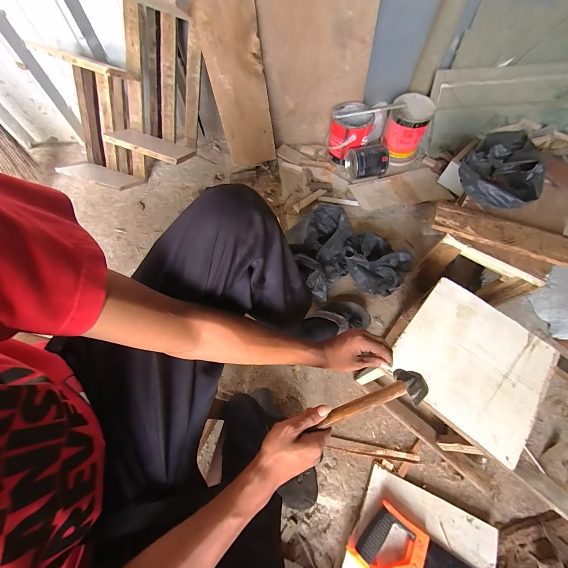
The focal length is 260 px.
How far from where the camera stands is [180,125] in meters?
1.152

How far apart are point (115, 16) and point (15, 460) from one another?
3.871ft

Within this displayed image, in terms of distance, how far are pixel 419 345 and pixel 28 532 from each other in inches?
22.00

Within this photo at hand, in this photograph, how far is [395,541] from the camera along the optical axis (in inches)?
20.59

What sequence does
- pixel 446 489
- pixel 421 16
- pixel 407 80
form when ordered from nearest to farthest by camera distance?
pixel 446 489
pixel 421 16
pixel 407 80

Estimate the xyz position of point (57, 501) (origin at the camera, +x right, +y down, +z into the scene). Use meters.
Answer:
(-0.204, 0.197, 0.232)

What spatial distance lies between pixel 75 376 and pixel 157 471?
171 millimetres

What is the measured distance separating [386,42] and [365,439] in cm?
127.4

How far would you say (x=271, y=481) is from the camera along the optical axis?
34.1cm

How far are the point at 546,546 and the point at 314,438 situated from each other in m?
0.603

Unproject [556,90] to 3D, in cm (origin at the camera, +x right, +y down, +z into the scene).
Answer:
(104.4, -73.9, 98.2)

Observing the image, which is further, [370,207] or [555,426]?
[370,207]

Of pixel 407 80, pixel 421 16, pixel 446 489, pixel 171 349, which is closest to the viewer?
pixel 171 349

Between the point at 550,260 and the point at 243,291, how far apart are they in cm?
67.9

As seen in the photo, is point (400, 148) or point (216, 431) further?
point (400, 148)

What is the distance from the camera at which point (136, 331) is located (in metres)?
0.265

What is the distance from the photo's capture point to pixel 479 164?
67.8 cm

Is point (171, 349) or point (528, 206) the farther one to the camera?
point (528, 206)

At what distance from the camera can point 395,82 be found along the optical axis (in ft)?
3.319

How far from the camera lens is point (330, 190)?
957mm

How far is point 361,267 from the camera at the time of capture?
2.414 feet

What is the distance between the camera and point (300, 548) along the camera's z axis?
0.572 metres

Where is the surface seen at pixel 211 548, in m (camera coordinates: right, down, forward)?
(-0.084, 0.306, 0.297)
